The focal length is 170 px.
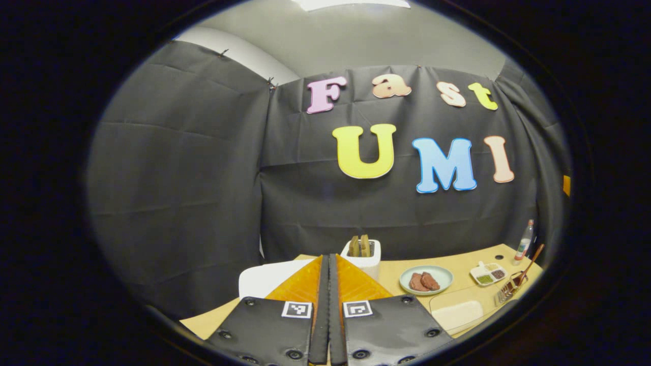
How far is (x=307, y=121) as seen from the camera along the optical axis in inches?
40.82

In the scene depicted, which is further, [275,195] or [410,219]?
[275,195]

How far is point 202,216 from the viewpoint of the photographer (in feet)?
2.245

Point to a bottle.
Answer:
[525, 241]

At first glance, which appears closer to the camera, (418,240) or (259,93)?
(418,240)

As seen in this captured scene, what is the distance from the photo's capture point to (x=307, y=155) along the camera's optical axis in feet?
3.270

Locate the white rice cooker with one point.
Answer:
[267, 278]

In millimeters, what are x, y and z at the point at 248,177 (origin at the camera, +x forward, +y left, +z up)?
(1025, 531, 63)

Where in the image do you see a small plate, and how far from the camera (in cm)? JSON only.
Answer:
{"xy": [442, 274], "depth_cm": 45.3}

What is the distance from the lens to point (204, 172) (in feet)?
2.351

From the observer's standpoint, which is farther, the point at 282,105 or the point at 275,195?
the point at 282,105

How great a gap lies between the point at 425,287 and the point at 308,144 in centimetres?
106.3

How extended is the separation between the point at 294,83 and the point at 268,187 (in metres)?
1.030

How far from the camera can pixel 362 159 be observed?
87.2 cm

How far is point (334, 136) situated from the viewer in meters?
0.936

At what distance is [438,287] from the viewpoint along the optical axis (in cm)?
36.2

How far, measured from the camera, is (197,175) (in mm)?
672

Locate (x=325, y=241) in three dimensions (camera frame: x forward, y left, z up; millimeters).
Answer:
(911, 6, -377)

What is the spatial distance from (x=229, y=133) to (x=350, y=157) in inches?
31.11

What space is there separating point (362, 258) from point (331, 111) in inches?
38.33
